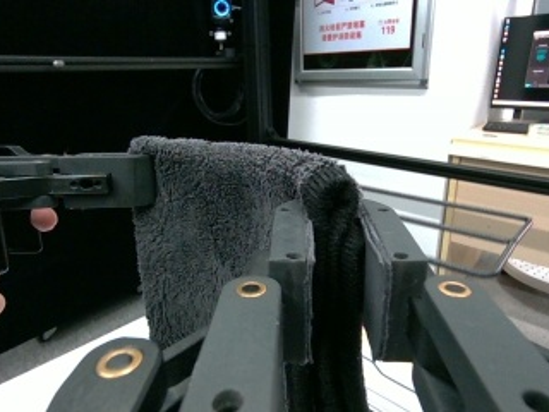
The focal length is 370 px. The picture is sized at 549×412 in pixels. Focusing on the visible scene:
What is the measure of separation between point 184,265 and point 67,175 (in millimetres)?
65

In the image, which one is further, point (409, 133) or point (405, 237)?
point (409, 133)

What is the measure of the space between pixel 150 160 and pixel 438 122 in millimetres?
1365

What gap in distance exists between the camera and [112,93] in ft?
4.24

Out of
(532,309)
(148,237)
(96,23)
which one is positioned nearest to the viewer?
(148,237)

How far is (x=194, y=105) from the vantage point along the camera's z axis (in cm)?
154.5

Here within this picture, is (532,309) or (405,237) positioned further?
(532,309)

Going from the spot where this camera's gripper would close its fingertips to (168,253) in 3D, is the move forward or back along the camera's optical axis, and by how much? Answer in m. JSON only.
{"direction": "forward", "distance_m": 0.075}

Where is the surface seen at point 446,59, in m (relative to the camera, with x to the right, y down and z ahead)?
(0.625, -0.532, 1.305)

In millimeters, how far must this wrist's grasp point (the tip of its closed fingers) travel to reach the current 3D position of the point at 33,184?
131

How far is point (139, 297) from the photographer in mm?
1756

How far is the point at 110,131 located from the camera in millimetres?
1328

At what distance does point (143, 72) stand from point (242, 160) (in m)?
1.36

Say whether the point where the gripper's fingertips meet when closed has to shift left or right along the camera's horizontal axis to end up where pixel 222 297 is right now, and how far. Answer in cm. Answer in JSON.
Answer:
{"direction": "left", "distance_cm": 2.6}

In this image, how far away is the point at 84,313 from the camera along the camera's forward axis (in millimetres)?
1556

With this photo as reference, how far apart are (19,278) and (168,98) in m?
0.82

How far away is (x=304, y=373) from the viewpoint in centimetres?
9.2

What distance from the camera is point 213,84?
1571 millimetres

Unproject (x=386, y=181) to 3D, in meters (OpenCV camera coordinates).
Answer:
(0.477, -0.105, 1.552)

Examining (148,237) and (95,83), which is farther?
(95,83)

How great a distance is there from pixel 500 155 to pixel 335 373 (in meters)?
1.36

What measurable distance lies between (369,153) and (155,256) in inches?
45.06

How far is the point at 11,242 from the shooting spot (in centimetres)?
20.0

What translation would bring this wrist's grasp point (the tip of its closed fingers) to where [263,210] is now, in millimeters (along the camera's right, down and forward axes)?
(-20, -5, 27)

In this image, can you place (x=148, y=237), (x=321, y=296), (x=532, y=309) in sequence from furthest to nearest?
(x=532, y=309), (x=148, y=237), (x=321, y=296)

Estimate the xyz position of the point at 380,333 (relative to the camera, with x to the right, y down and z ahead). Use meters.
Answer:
(0.023, 0.028, 0.079)

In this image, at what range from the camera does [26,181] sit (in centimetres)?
16.3
